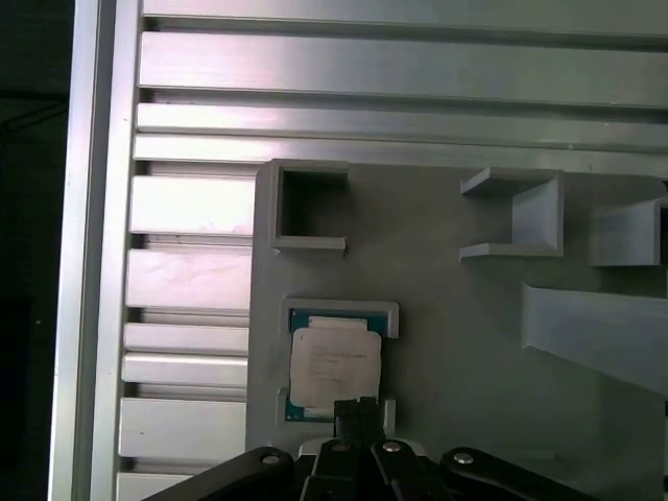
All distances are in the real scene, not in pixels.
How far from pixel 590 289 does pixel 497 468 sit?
15.3cm

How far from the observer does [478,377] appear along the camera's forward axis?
21.5 centimetres

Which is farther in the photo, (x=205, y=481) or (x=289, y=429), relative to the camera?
(x=289, y=429)

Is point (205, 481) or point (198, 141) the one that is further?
point (198, 141)

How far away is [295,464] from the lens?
0.110 m

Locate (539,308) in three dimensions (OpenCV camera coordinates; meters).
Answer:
(0.102, 0.026, 0.203)

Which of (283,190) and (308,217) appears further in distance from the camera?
(308,217)

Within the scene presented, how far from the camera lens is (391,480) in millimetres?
94

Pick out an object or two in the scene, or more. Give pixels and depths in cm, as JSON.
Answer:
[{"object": "cpu", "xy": [332, 366], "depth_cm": 20.0}]

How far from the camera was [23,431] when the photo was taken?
3.451ft

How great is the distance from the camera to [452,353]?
215 mm

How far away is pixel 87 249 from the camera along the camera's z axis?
8.80 inches

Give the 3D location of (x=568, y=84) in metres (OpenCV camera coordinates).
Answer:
(0.130, -0.094, 0.226)

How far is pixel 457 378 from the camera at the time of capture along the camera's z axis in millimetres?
215

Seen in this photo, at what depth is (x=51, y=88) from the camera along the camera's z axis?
3.540 ft

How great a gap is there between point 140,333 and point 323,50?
18.4 cm

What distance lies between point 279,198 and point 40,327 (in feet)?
3.838

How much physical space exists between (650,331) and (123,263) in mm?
235
